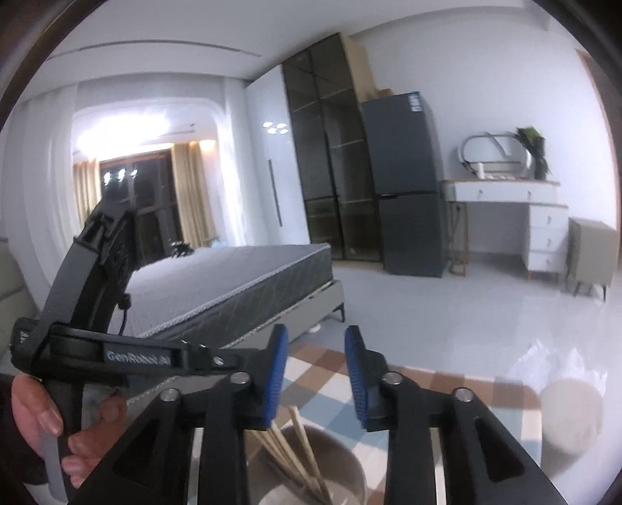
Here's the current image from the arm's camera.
### Depth-wise, the spot at pixel <428, 314> or the chopsticks seen at <306, 444>: which comes first?
chopsticks seen at <306, 444>

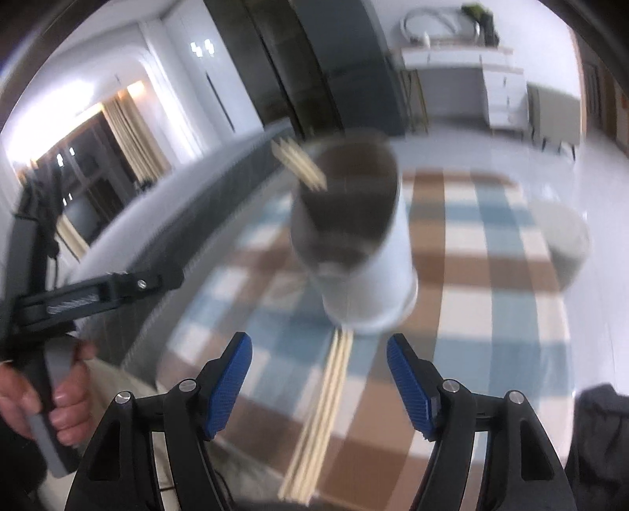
### Depth-wise, the white round utensil holder seen at <377, 283> or the checked tablecloth seen at <468, 252>: which comes first?
white round utensil holder

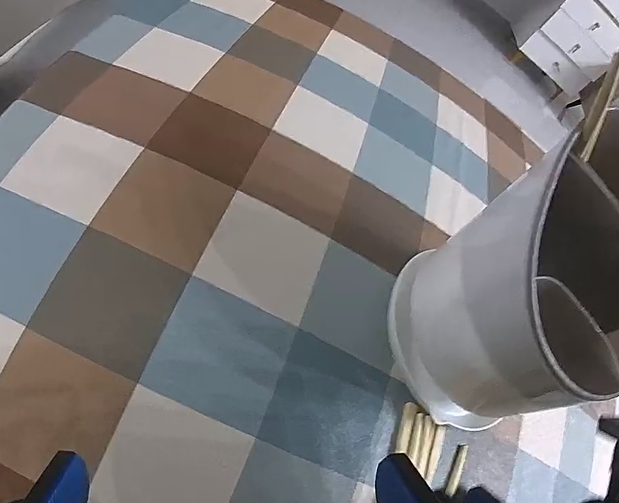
### Depth-wise, the holder seen at <475, 306> or the spot at pixel <448, 19>: which comes first?
holder seen at <475, 306>

